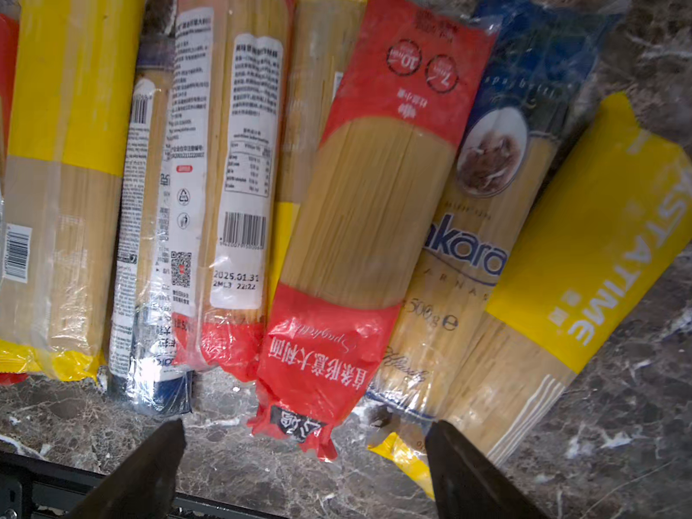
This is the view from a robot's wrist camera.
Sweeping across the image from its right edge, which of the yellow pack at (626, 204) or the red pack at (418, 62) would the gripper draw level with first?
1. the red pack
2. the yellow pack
2

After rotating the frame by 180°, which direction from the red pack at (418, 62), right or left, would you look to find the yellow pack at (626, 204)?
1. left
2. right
1

